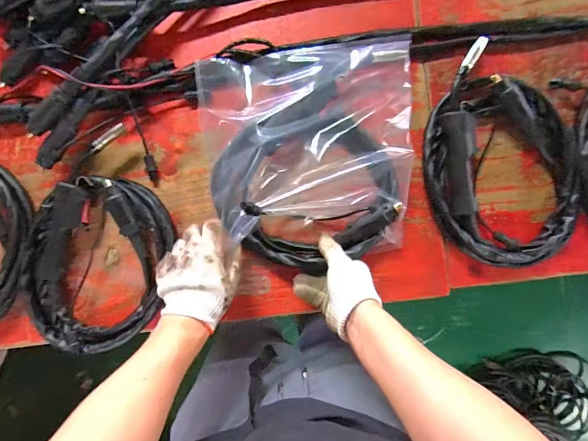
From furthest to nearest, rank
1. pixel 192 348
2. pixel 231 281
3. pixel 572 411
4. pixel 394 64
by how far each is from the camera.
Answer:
pixel 572 411, pixel 394 64, pixel 231 281, pixel 192 348

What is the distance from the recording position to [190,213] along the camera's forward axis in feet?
1.935

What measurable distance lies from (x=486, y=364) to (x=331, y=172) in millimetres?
1173

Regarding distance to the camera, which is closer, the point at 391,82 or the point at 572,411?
the point at 391,82

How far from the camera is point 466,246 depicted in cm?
55.4

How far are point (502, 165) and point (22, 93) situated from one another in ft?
2.554

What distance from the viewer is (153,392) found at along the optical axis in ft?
1.222

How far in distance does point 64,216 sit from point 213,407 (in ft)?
1.226

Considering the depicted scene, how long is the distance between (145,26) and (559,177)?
0.681 metres

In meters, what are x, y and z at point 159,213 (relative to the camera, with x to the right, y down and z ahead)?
(-0.211, -0.012, 0.561)

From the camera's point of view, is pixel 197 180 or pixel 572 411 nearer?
pixel 197 180

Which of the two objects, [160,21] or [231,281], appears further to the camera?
[160,21]

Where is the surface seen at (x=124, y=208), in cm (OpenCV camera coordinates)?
(-26.0, -1.9, 55.0)

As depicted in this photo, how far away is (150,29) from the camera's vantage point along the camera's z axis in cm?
57.0

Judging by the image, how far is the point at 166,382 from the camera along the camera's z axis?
388 millimetres

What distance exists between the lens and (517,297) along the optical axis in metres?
1.357

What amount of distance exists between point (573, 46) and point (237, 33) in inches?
20.84

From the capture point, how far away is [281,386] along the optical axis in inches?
20.17

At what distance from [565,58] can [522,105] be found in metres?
0.118

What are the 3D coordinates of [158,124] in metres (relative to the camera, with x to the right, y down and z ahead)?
(-0.224, -0.159, 0.589)

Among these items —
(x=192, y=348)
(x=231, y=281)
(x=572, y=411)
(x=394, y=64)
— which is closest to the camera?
(x=192, y=348)

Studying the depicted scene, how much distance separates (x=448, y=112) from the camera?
551 millimetres

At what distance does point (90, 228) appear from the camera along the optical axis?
571mm
